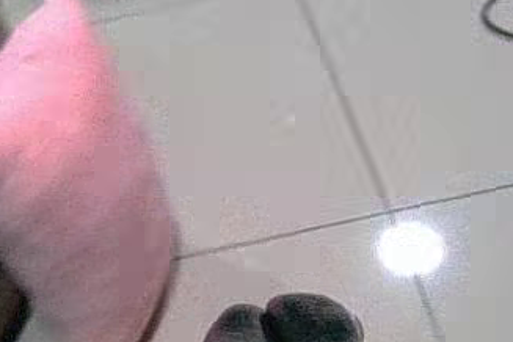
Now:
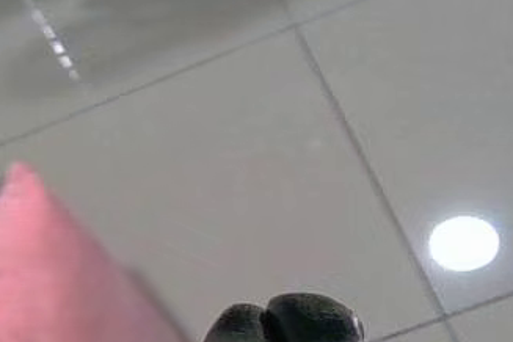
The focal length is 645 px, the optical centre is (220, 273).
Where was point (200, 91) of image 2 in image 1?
[202, 18]
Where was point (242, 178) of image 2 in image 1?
[229, 89]
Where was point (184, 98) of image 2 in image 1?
[187, 21]
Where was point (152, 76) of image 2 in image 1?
[162, 1]
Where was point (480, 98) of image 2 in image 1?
[440, 51]
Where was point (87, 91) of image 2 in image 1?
[100, 7]
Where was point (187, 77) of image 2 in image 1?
[192, 6]
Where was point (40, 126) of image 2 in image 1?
hidden
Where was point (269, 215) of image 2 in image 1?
[248, 120]
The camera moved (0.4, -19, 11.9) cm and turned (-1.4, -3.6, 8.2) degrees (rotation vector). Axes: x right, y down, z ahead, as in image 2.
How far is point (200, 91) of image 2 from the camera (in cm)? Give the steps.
Match in image 1: (202, 18)
Lens distortion: small
Without the rotation = (202, 18) rotated by (1.4, 3.6, -8.2) degrees = (205, 2)
Disparity in y = 2 − 91 = -89 px
Pixels from centre = 2 − 273 = -271 px
Depth = (focal length × move down − pixels from centre × move ahead) / disparity = (645 × (-19) − (-271) × 11.9) / (-89) = (-12255 − (-3224.9)) / (-89) = -9030.1 / (-89) = 101.5 cm
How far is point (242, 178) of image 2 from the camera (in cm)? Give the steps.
Match in image 1: (229, 89)
Lens distortion: small
Without the rotation = (229, 89) rotated by (1.4, 3.6, -8.2) degrees = (242, 69)
Disparity in y = 69 − 178 = -109 px
Pixels from centre = 69 − 273 = -204 px
Depth = (focal length × move down − pixels from centre × move ahead) / disparity = (645 × (-19) − (-204) × 11.9) / (-109) = (-12255 − (-2427.6)) / (-109) = -9827.4 / (-109) = 90.2 cm
